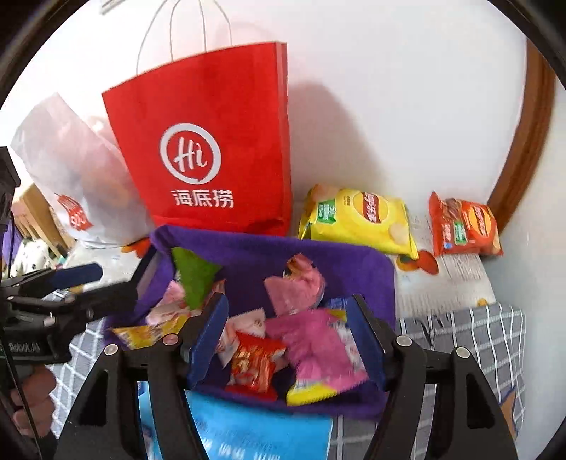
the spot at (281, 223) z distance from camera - 29 centimeters
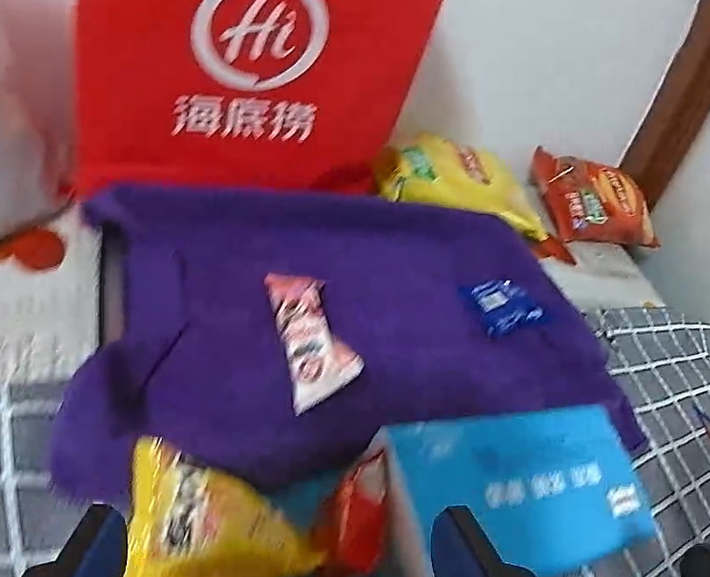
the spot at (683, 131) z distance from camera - 62 centimeters
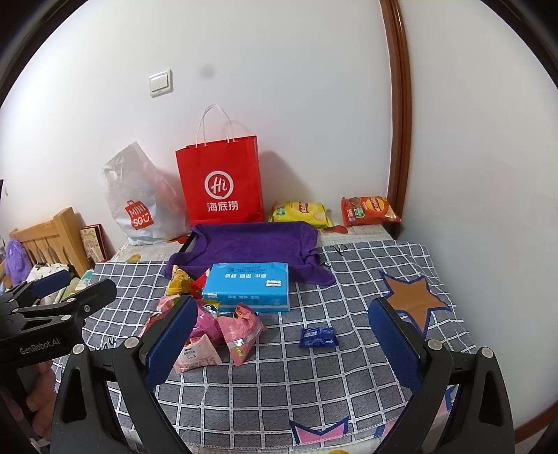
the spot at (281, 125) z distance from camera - 61 centimeters
